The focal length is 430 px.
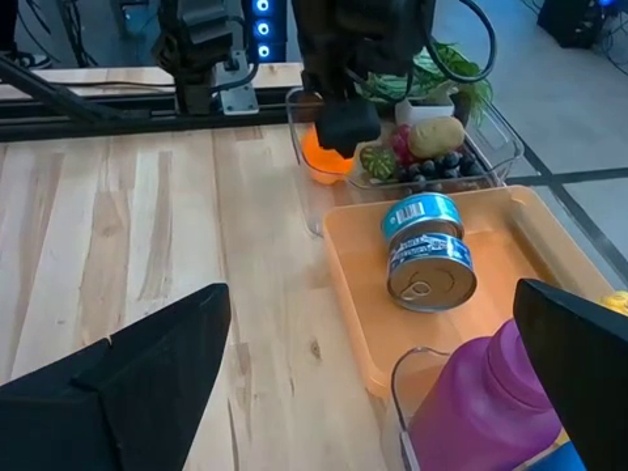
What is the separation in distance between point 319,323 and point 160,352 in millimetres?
357

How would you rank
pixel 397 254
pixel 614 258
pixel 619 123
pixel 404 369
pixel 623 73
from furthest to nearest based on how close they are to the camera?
pixel 623 73 → pixel 619 123 → pixel 614 258 → pixel 397 254 → pixel 404 369

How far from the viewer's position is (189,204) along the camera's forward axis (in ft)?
1.719

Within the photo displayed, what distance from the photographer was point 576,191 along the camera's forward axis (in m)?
1.904

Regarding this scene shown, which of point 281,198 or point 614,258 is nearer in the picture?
point 281,198

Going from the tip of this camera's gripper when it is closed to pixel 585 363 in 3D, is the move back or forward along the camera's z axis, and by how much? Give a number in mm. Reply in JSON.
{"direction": "back", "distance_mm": 30}

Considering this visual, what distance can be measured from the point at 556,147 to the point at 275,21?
1.606 meters

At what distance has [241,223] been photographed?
1.670 ft

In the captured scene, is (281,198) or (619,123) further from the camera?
(619,123)

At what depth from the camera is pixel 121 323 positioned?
41.4cm

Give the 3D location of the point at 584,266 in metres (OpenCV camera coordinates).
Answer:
(0.278, 0.032, 0.419)

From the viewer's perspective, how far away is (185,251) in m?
0.476

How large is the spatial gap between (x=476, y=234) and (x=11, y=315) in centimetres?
50.0

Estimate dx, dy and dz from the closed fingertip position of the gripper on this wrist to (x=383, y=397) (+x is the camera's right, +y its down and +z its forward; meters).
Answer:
(0.043, 0.122, 0.257)

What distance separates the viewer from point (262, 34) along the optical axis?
2.231m

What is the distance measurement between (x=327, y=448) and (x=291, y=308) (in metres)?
0.137

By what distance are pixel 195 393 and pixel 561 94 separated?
3.034m

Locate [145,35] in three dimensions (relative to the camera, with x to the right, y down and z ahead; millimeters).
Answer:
(-979, -1167, 2536)

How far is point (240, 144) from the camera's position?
1.991 ft

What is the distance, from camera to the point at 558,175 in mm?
1979

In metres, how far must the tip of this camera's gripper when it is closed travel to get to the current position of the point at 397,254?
0.306

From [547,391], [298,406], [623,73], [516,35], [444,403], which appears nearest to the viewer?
[547,391]

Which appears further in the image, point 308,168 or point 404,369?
point 308,168

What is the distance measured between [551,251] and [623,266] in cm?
151.4

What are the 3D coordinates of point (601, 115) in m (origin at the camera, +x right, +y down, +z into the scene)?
(1.696, -0.707, 2.387)

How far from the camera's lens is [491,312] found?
17.38 inches

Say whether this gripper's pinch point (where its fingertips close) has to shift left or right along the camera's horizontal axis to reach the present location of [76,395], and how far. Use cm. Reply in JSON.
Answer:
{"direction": "left", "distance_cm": 4.9}
